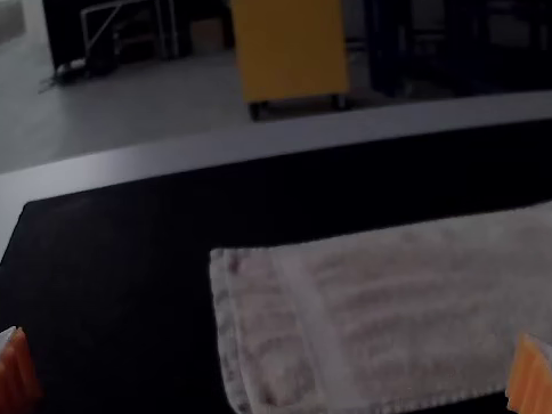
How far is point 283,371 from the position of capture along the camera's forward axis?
0.443 m

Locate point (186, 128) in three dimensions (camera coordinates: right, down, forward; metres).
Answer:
(-0.604, -0.535, 4.204)

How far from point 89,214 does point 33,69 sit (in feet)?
24.719

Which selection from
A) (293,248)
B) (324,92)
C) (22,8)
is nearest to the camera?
(293,248)

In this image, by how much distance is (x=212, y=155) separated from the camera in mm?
980

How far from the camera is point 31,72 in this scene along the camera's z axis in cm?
732.0

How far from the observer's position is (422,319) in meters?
0.483

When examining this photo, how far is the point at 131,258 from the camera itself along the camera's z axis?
0.650 meters

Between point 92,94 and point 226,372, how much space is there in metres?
5.715

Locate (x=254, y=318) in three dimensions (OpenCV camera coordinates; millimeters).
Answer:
(-17, 91, 512)

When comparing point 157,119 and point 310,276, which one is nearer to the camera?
point 310,276

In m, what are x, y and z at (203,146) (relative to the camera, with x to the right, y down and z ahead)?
(-0.120, -0.101, 1.041)

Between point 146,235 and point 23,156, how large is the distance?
3802mm

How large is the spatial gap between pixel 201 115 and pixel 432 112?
3473mm

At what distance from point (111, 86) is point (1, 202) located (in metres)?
5.310

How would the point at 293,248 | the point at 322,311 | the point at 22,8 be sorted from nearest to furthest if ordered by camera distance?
the point at 322,311 < the point at 293,248 < the point at 22,8

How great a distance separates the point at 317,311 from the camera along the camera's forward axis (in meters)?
0.512

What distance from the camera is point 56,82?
658.9cm

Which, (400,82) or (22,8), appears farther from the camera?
(22,8)

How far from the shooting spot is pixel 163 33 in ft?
21.832

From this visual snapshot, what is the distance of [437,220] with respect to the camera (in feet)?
2.128

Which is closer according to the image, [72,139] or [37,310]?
[37,310]

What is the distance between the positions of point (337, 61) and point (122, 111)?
72.98 inches
